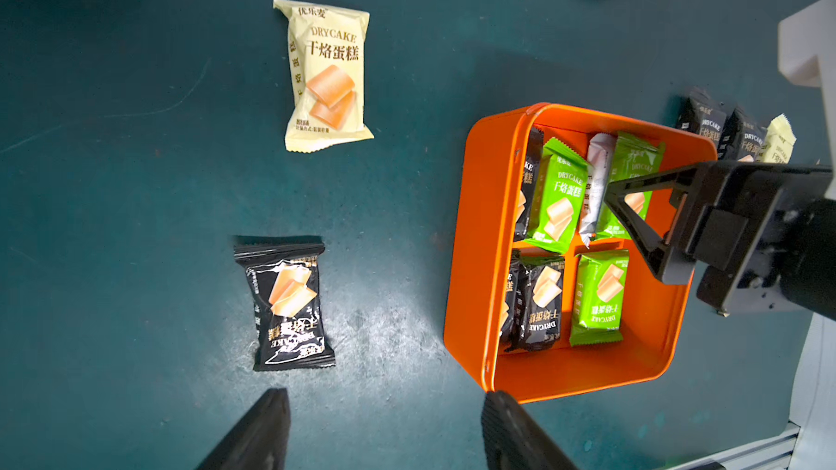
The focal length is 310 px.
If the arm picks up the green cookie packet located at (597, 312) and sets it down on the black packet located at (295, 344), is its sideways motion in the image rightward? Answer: No.
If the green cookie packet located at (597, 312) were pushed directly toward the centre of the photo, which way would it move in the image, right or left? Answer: Left.
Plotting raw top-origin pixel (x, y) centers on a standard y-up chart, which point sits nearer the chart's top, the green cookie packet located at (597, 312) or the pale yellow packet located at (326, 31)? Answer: The green cookie packet.
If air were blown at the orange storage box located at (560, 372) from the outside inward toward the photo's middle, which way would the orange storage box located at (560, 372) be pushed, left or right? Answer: Left.
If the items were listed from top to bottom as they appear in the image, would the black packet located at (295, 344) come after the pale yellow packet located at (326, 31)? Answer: Yes.
